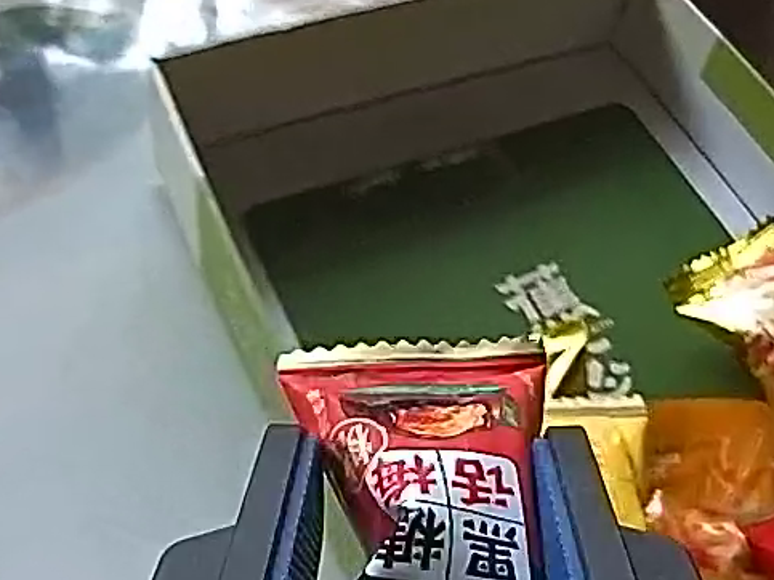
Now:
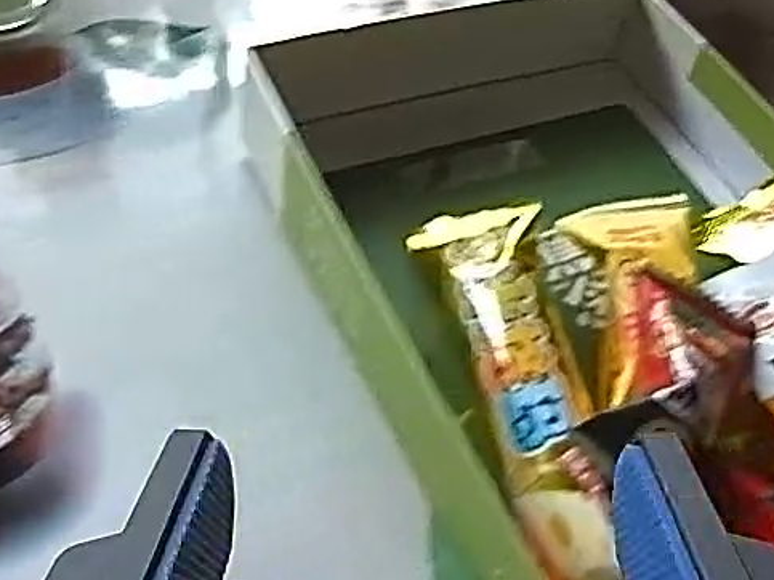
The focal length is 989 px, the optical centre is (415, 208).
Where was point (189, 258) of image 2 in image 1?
[90, 321]
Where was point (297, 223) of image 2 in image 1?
[213, 273]
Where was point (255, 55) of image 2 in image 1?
[157, 68]
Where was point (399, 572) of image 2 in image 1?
out of view
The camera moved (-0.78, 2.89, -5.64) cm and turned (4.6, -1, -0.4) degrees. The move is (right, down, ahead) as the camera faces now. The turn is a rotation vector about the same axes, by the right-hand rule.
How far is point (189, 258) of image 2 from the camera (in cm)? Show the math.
Same point in image 1: (90, 321)
Lens distortion: too large to triangulate
Estimated depth ≈ 27.4 cm
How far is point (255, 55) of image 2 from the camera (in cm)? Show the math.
Same point in image 1: (157, 68)
Lens distortion: small
Corrected for the turn = (157, 68) rotated by (-4.6, 1, 0.4) degrees = (178, 147)
Shift in y = 147 - 55 = 92 px
Pixels from centre = 147 - 208 = -61 px
Depth = (focal length · move down - pixels from centre · move ahead) / shift = (989 · 2.89 - (-61) · (-5.64)) / 92 = (2858.21 - 344.04) / 92 = 2514.17 / 92 = 27.3 cm
